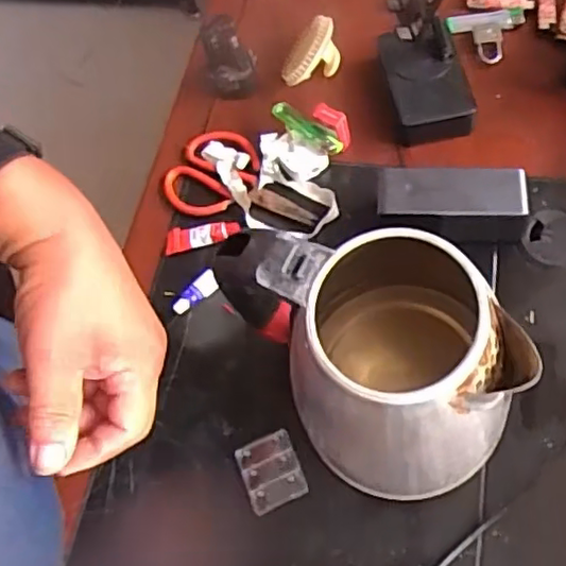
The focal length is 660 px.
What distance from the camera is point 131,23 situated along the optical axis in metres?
1.761

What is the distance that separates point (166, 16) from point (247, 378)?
1.426 meters

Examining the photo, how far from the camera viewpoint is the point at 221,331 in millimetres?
598

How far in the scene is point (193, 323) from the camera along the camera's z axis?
0.604m

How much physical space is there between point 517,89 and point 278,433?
1.329ft

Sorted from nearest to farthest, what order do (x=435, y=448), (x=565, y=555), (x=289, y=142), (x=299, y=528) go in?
(x=435, y=448), (x=565, y=555), (x=299, y=528), (x=289, y=142)

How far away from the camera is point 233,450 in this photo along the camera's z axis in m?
0.553

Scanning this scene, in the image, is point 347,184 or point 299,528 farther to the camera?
point 347,184

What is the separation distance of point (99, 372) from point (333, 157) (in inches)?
13.27

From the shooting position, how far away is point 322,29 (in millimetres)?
637

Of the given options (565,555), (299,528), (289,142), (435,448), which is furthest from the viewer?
(289,142)

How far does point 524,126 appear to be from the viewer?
61.2 cm

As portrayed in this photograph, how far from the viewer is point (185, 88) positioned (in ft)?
2.187

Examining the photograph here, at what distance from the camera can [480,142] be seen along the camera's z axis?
1.996 feet

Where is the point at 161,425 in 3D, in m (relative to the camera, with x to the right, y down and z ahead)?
(-0.095, 0.113, 0.575)

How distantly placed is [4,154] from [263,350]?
272 millimetres

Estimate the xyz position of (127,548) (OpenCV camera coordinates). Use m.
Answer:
(-0.111, 0.194, 0.541)

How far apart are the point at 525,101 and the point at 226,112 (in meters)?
0.306

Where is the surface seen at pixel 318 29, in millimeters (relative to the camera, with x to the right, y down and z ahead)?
(35, -257, 642)

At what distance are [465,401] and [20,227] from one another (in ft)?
0.841

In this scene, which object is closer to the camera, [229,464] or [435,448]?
[435,448]

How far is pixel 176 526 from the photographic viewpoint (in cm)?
54.3

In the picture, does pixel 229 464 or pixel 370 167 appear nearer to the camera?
pixel 229 464
